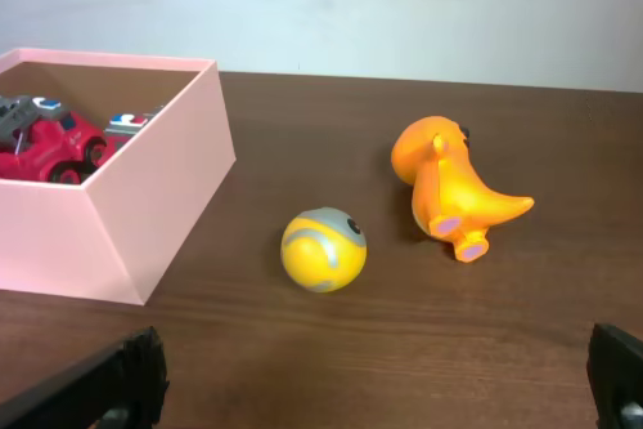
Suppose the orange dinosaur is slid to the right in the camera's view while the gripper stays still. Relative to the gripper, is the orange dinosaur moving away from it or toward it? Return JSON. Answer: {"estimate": "away from it"}
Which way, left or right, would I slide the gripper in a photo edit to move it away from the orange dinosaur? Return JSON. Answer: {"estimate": "left"}
